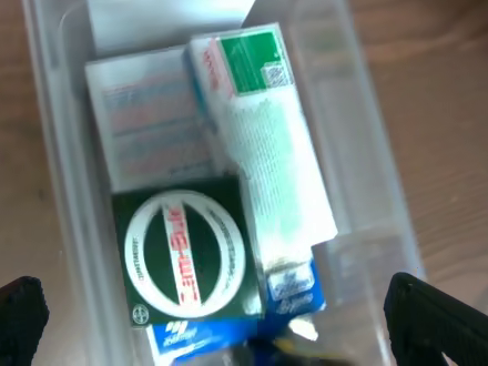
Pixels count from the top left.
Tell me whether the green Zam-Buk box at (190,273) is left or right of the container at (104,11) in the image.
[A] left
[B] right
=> [B] right
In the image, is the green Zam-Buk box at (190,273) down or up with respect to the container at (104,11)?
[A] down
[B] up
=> [A] down
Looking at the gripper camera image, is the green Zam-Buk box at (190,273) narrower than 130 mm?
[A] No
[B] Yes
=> [B] Yes
